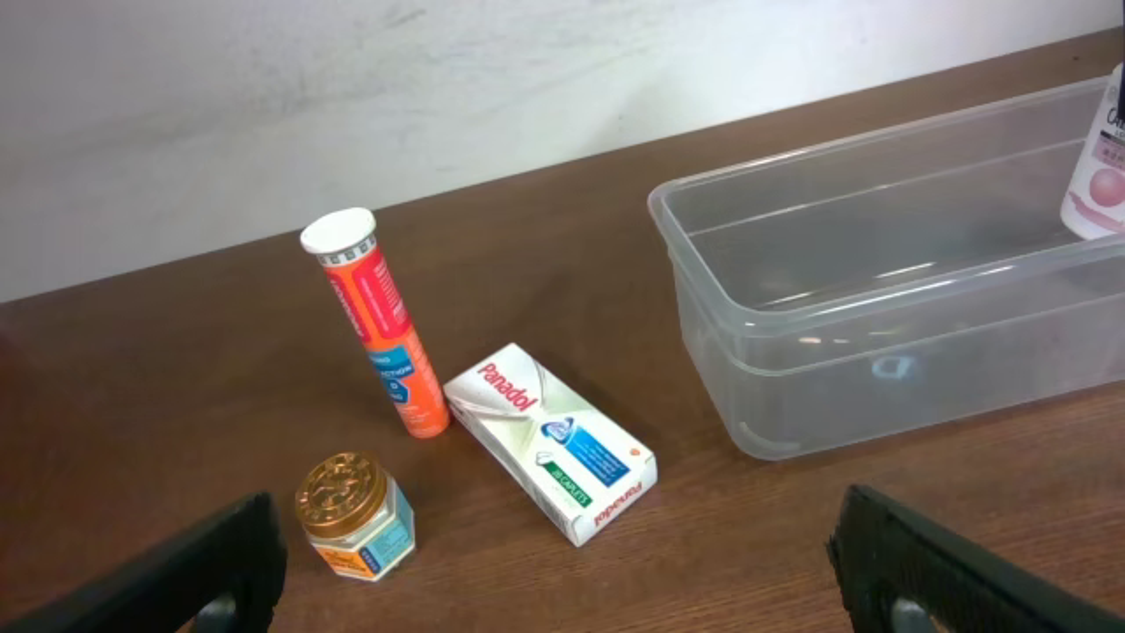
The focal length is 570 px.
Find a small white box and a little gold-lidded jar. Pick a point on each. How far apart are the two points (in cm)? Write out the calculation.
Small white box: at (580, 465), depth ≈ 26.7 cm
Little gold-lidded jar: at (354, 509), depth ≈ 24.3 cm
Difference in the image plane ≈ 9.8 cm
Depth difference = 26.7 - 24.3 = 2.4 cm
Straight-line distance = √(difference in the image plane² + depth difference²) = √(9.8² + 2.4²) = 10.1 cm
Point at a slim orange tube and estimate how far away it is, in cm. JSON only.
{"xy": [338, 238], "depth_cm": 25.5}
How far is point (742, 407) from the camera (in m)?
0.25
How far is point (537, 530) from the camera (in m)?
0.27
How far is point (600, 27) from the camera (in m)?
0.55
